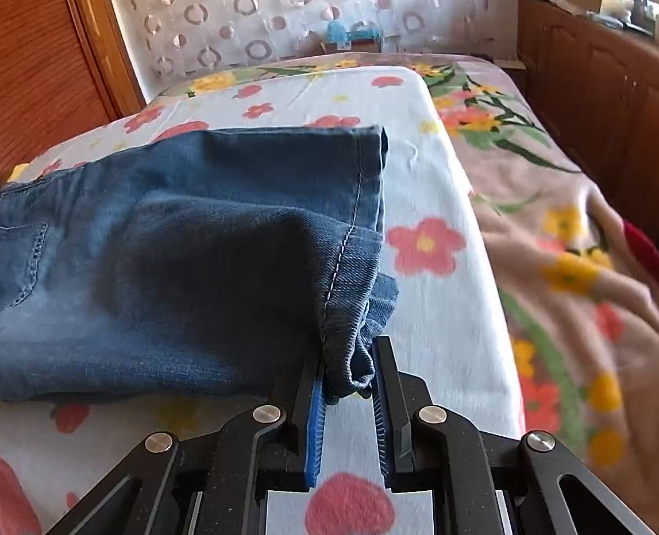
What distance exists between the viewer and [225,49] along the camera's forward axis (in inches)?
68.85

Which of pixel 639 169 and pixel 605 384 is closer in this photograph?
pixel 605 384

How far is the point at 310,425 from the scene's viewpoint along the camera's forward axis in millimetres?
72

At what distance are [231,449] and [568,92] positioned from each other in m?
1.753

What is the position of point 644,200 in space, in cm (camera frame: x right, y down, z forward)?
(103.4, -21.8, 81.8)

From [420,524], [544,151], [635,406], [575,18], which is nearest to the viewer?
[420,524]

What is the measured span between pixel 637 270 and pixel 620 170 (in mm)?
848

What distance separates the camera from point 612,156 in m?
0.967

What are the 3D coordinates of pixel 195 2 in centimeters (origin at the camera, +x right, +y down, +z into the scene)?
(-78.9, -149.5, 150.4)

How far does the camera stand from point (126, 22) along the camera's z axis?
1.545 m

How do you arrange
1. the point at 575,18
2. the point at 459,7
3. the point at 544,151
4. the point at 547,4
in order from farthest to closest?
the point at 459,7 > the point at 547,4 > the point at 575,18 > the point at 544,151

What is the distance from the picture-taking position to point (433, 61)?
45.17 inches

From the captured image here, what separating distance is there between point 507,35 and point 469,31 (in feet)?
0.776

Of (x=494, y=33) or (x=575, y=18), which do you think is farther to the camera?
(x=494, y=33)

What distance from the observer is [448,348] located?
6.07 inches

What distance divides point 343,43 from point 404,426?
1916 millimetres

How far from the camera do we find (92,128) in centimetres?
105.7

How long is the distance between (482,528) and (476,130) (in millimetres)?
849

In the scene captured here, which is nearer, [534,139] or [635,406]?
[635,406]

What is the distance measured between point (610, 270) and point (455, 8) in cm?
178.1

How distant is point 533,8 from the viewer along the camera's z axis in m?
1.236

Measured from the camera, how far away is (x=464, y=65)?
110.5 cm

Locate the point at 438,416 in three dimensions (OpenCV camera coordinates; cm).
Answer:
(2.4, 3.3, 7.2)
